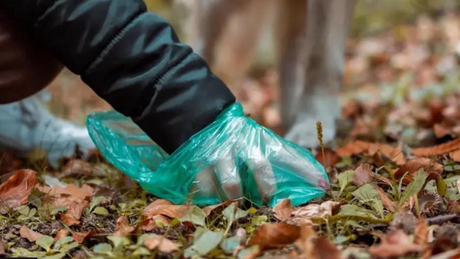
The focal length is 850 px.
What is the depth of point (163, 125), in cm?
99.1
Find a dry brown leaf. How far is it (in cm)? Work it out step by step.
Position in the image: (70, 191)
Endpoints: (37, 187), (94, 192)
Size in the image = sqrt((94 - 37)^2 + (192 - 187)^2) = 57 px
Actual size: about 7.1 cm
Depth = focal length * actual size / size in the image = 850 * 7.1 / 57 = 105.9 cm
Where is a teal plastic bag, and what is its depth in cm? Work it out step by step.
Position in the image: (212, 161)
Endpoints: (94, 142), (326, 177)
Size in the image = sqrt((326 - 94)^2 + (177 - 142)^2) = 235 px
Actual size: about 27.0 cm
Depth = focal length * actual size / size in the image = 850 * 27.0 / 235 = 97.7 cm
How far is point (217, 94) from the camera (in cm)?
100.2
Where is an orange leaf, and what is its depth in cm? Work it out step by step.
Position in the image: (275, 235)
Endpoints: (250, 241), (300, 231)
Size in the image = sqrt((300 - 250)^2 + (241 - 231)^2) = 51 px
Actual size: about 4.9 cm
Depth = focal length * actual size / size in the image = 850 * 4.9 / 51 = 81.7 cm
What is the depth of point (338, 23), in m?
1.374
